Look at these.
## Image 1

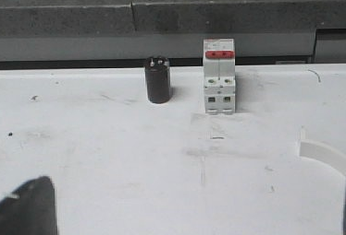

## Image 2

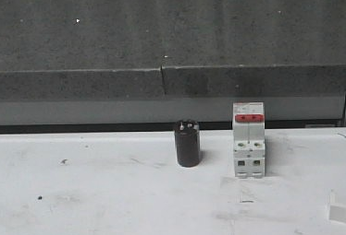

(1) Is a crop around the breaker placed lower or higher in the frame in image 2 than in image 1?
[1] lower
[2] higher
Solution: 1
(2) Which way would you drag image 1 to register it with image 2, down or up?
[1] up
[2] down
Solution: 2
